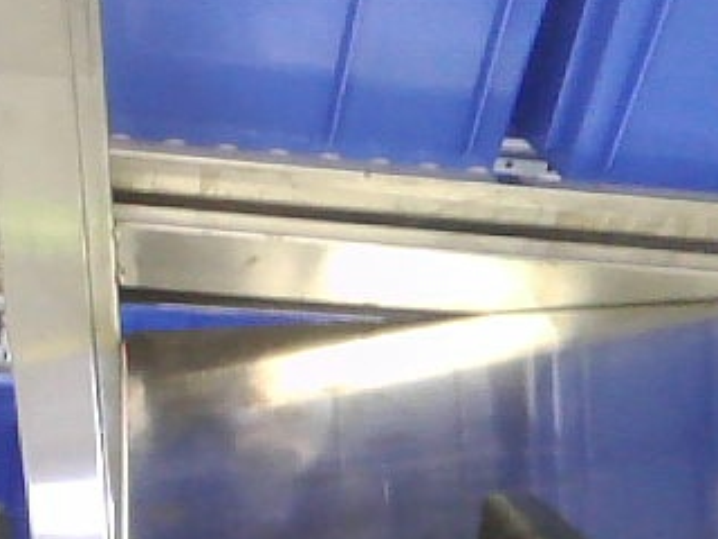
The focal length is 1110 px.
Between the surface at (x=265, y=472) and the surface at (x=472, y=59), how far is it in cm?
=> 35.2 centimeters
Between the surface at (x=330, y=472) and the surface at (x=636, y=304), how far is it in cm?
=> 27.0 centimeters
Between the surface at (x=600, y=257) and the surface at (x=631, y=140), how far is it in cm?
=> 11.0 centimeters
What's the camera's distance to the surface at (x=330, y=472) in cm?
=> 53.7 centimeters
